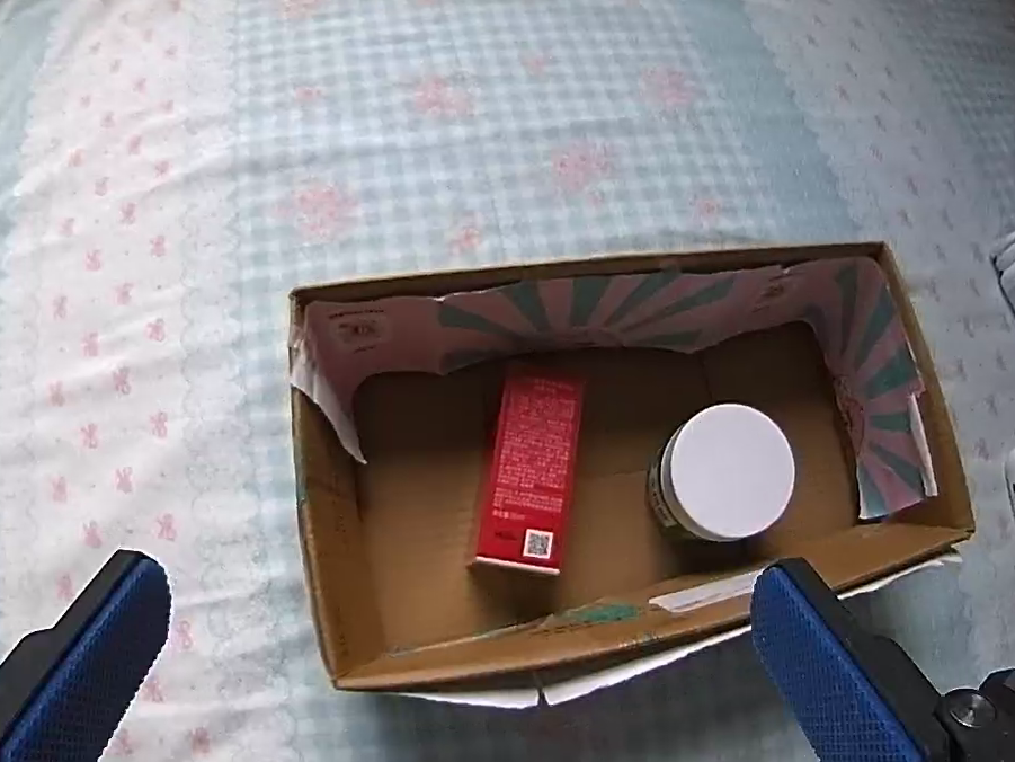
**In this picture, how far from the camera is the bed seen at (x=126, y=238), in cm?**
41.2

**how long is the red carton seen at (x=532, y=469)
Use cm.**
9.7

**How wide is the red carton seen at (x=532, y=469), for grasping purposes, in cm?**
4.3

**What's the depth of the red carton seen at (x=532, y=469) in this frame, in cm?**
33.2

